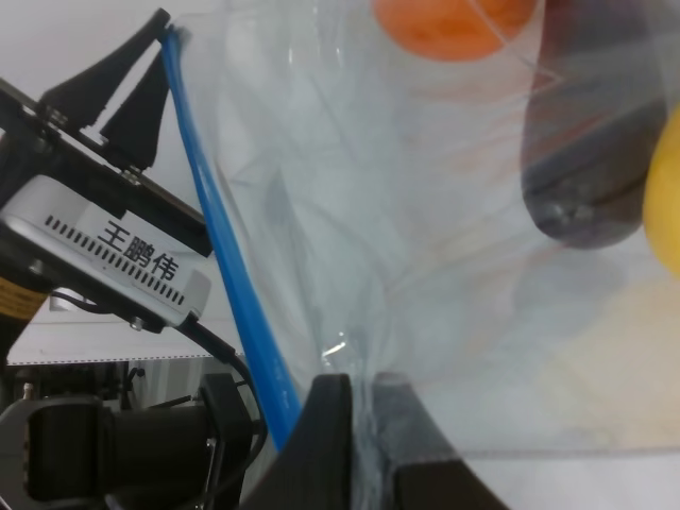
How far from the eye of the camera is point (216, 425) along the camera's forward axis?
58.3 cm

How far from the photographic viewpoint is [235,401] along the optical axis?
0.615 meters

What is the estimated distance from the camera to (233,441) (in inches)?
22.63

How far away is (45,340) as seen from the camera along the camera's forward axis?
1.538 m
